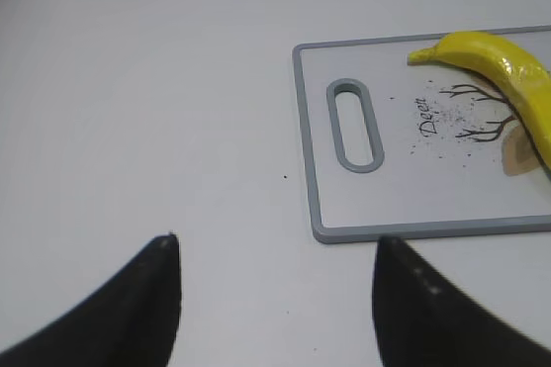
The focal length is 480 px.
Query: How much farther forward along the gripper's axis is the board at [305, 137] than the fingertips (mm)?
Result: 305
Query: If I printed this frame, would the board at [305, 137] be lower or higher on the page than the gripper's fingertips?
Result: higher
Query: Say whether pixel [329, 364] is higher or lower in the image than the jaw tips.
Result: lower
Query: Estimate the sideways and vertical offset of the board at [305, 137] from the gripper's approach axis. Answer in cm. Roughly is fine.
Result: 3 to the right, then 7 down
